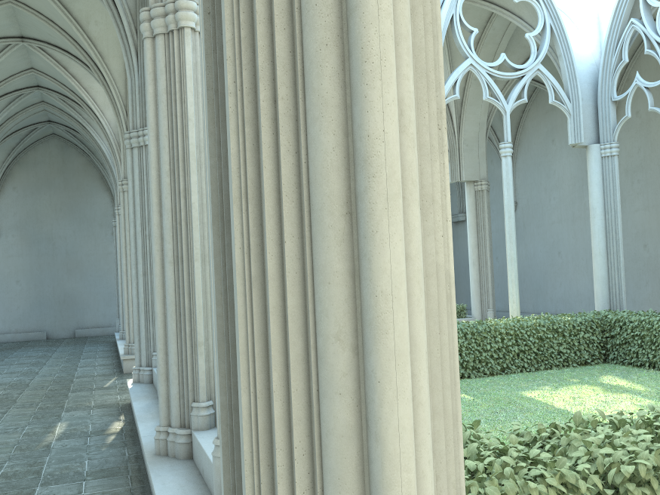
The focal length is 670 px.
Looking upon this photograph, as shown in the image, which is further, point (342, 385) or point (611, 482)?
point (611, 482)

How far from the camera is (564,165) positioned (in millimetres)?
20277

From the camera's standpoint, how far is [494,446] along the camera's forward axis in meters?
3.11

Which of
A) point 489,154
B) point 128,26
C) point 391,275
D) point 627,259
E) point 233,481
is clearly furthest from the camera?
point 489,154

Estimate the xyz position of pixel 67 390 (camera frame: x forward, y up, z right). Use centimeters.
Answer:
(1186, -253, -463)

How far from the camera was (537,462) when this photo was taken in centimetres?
295

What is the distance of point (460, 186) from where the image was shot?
85.2 feet

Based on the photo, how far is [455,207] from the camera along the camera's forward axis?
2619 cm

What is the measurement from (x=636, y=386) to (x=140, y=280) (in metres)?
7.15

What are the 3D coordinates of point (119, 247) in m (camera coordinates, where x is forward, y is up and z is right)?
(18.70, 0.01, -5.84)

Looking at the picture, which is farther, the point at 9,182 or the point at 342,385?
the point at 9,182

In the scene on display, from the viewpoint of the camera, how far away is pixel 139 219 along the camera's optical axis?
990 centimetres

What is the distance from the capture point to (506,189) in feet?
39.7

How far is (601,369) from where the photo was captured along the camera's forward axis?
10663 mm

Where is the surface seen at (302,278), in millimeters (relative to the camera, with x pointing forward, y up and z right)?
(1870, -88, -78)

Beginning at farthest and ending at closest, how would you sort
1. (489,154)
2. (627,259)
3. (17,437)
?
(489,154) → (627,259) → (17,437)

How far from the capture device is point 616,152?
12529 mm

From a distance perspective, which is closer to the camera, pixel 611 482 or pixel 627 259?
pixel 611 482

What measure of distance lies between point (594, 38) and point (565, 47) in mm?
1496

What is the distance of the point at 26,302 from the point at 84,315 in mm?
2071

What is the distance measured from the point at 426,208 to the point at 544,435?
1863 millimetres

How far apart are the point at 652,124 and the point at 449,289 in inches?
675

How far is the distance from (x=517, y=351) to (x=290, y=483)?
370 inches
